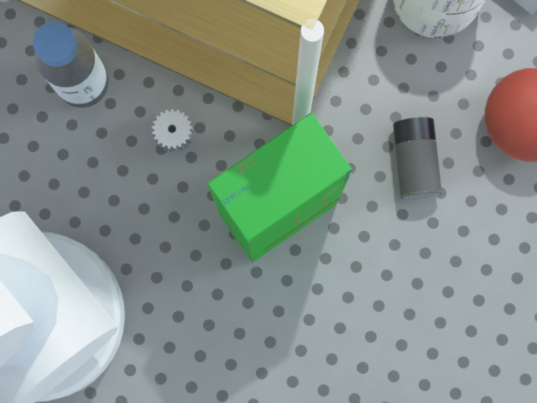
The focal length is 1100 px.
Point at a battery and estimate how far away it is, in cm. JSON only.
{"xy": [417, 158], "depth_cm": 87.0}
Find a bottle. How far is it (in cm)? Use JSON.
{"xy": [70, 65], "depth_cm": 80.9}
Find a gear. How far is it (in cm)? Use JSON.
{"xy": [169, 124], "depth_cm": 88.9}
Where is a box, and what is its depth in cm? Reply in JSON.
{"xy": [280, 187], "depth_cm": 71.7}
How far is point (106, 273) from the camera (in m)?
0.859
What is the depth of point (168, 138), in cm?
88.8
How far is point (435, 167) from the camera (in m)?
0.875
